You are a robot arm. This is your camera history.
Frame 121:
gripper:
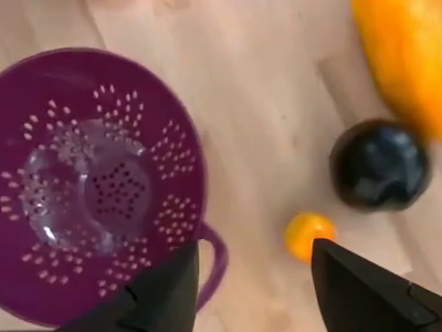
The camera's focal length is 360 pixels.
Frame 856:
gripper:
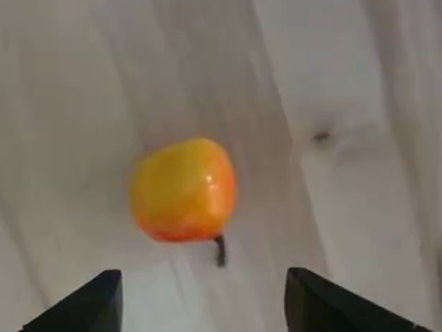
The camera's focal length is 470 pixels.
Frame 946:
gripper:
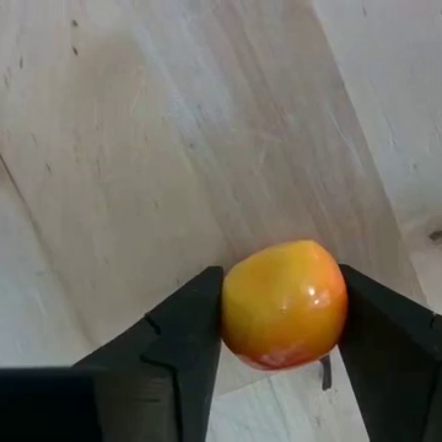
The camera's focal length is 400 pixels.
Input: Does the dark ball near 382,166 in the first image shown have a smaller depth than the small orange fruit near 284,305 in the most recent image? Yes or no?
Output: No.
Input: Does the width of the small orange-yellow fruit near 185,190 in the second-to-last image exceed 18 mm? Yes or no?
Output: Yes.
